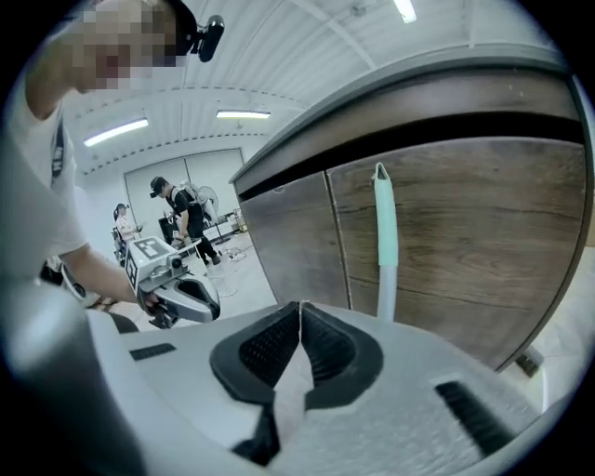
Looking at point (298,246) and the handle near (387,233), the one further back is point (298,246).
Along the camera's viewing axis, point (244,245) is 241.6 cm out.
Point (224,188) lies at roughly 377.9 cm from the camera.
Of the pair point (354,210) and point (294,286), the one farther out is point (294,286).
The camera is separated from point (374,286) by 23.1 cm.
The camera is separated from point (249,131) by 369.6 cm.
